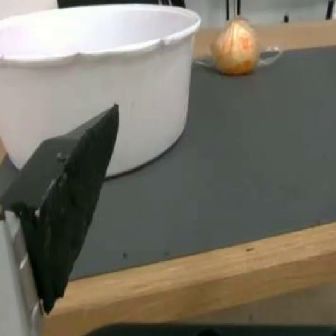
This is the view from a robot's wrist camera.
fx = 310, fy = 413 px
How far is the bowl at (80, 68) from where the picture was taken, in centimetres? 22.3 centimetres
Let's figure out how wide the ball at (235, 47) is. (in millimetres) 75 millimetres
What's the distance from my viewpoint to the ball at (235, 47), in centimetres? 47.8 centimetres
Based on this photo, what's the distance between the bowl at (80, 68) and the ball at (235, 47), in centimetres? 29.4 centimetres
